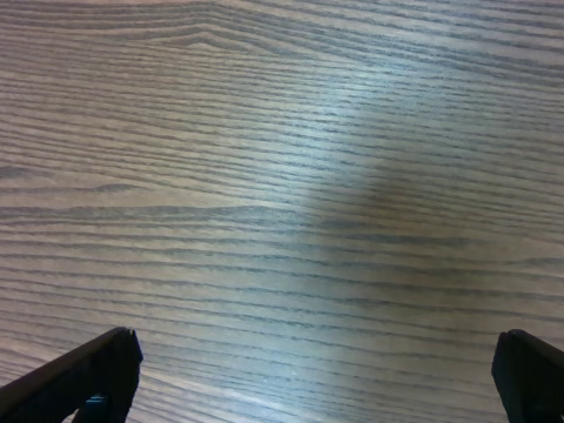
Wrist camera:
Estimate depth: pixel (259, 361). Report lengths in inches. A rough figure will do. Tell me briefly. Depth: 9 inches.
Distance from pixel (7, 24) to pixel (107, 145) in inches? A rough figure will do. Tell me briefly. About 3 inches.
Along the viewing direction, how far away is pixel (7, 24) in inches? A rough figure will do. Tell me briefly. Estimated at 9 inches.
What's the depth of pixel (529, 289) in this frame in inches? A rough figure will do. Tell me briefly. Maybe 7 inches.
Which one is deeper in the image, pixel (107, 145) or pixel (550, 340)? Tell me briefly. Pixel (107, 145), by depth.
